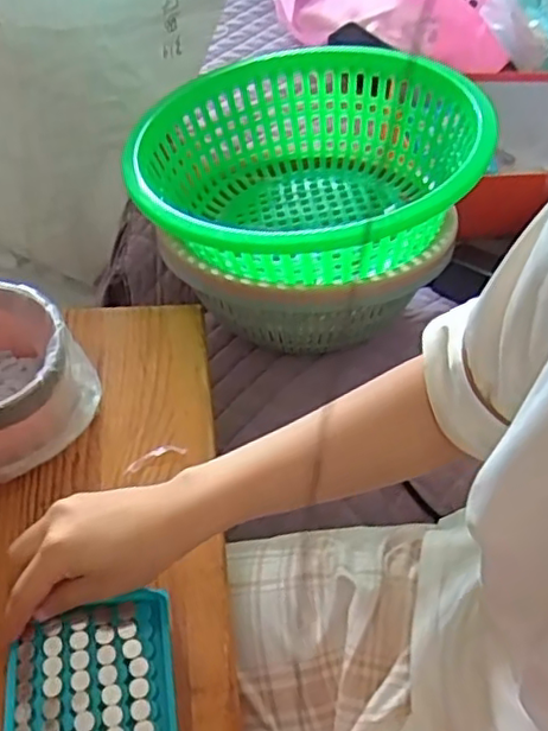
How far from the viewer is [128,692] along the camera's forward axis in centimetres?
42.3

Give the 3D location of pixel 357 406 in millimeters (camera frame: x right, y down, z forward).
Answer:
(53, 26, 460)

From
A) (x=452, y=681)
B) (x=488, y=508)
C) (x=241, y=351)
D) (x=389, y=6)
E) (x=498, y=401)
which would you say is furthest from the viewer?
(x=389, y=6)

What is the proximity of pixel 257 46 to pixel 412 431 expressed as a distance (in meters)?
0.836

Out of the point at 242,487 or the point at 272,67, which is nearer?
the point at 242,487

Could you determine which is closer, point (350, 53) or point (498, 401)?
point (498, 401)

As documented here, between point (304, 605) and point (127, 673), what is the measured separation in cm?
13.2

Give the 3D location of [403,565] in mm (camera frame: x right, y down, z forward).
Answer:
(94, 144, 528)

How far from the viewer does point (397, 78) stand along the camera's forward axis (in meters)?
0.725

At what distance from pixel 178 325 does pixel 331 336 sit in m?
0.142

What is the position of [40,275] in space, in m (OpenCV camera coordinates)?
(-0.345, -0.132, 1.064)

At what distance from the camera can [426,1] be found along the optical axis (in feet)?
3.513

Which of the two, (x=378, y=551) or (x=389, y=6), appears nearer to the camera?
(x=378, y=551)

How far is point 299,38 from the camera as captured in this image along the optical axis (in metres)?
1.094

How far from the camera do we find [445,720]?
445 millimetres

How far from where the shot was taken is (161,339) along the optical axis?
61.3cm

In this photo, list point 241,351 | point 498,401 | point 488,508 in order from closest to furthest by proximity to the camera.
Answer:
point 488,508, point 498,401, point 241,351

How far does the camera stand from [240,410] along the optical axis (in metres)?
0.684

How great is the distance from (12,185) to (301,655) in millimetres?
672

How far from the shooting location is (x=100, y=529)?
0.417 metres

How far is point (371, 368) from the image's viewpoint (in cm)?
72.1

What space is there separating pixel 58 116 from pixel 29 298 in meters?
0.366

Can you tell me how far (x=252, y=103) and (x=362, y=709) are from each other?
574mm
